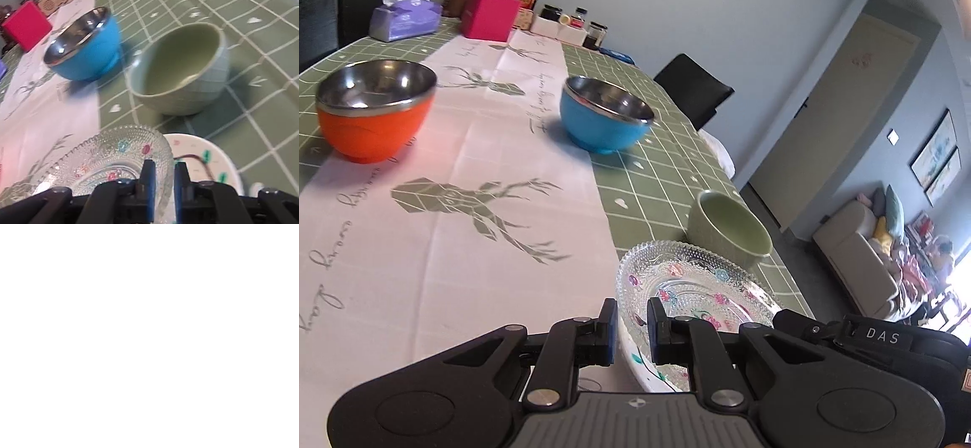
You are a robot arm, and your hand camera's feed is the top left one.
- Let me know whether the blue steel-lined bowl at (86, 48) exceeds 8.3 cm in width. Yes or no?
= yes
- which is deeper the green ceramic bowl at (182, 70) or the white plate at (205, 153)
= green ceramic bowl
